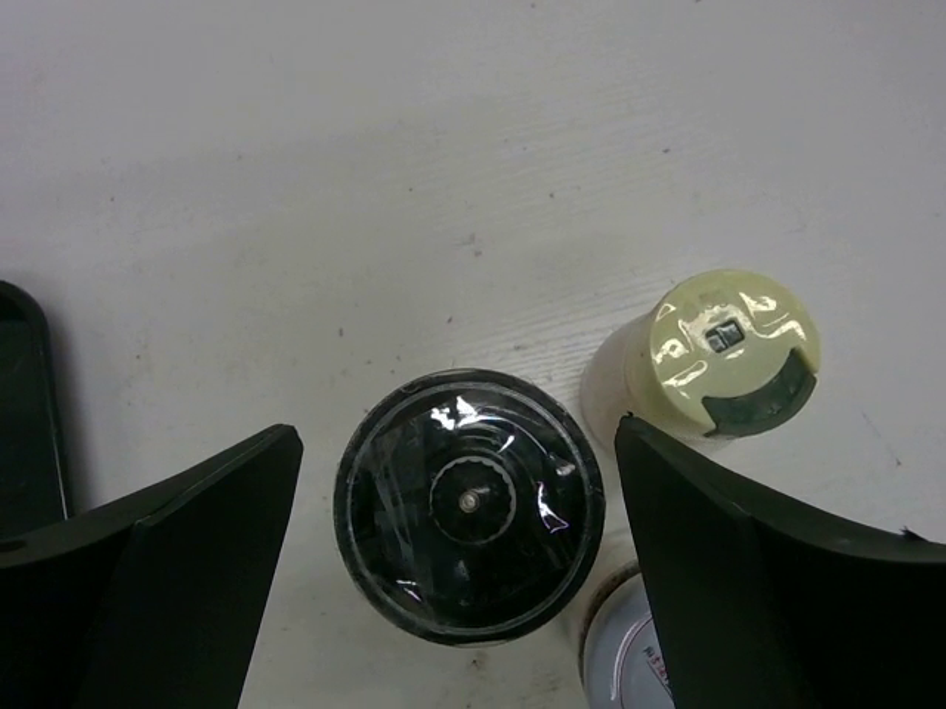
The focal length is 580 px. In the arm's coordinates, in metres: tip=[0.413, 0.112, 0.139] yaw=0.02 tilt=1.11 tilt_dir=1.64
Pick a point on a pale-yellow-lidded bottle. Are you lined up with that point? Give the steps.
Pale-yellow-lidded bottle: pixel (725, 355)
Spot straight below the gripper: (456, 435)
Gap right in the picture ≈ 0.072 m
Gap up in the picture ≈ 0.022 m
Picture right, in the arm's axes = (cos(yaw), sin(yaw)) = (cos(0.02), sin(0.02)) = (1.000, 0.020)
Picture up, in the arm's axes = (-sin(yaw), cos(yaw)) = (-0.020, 1.000)
Move = gap right × picture right + gap up × picture up = 0.072 × (1.000, 0.020) + 0.022 × (-0.020, 1.000) = (0.072, 0.023) m
Target = tip + move = (0.413, 0.112) + (0.072, 0.023) = (0.485, 0.135) m
Distance to move = √(0.072² + 0.023²) = 0.076 m
Lined up (within 0.02 m)? 0.076 ≥ 0.02, so no
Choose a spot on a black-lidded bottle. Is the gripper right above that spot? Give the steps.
Black-lidded bottle: pixel (470, 525)
Spot straight below the gripper: (456, 435)
Gap right in the picture ≈ 0.006 m
Gap up in the picture ≈ -0.022 m
Picture right, in the arm's axes = (cos(yaw), sin(yaw)) = (cos(0.02), sin(0.02)) = (1.000, 0.020)
Picture up, in the arm's axes = (-sin(yaw), cos(yaw)) = (-0.020, 1.000)
Move = gap right × picture right + gap up × picture up = 0.006 × (1.000, 0.020) + (-0.022) × (-0.020, 1.000) = (0.006, -0.022) m
Target = tip + move = (0.413, 0.112) + (0.006, -0.022) = (0.419, 0.090) m
Distance to move = √(0.006² + (-0.022)²) = 0.023 m
Lined up (within 0.02 m)? 0.023 ≥ 0.02, so no
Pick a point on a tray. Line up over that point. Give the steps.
Tray: pixel (22, 398)
Spot straight below the gripper: (456, 435)
Gap right in the picture ≈ -0.231 m
Gap up in the picture ≈ 0.034 m
Picture right, in the arm's axes = (cos(yaw), sin(yaw)) = (cos(0.02), sin(0.02)) = (1.000, 0.020)
Picture up, in the arm's axes = (-sin(yaw), cos(yaw)) = (-0.020, 1.000)
Move = gap right × picture right + gap up × picture up = -0.231 × (1.000, 0.020) + 0.034 × (-0.020, 1.000) = (-0.232, 0.029) m
Target = tip + move = (0.413, 0.112) + (-0.232, 0.029) = (0.181, 0.141) m
Distance to move = √((-0.232)² + 0.029²) = 0.234 m
Lined up already (within 0.02 m)? 0.234 ≥ 0.02, so no
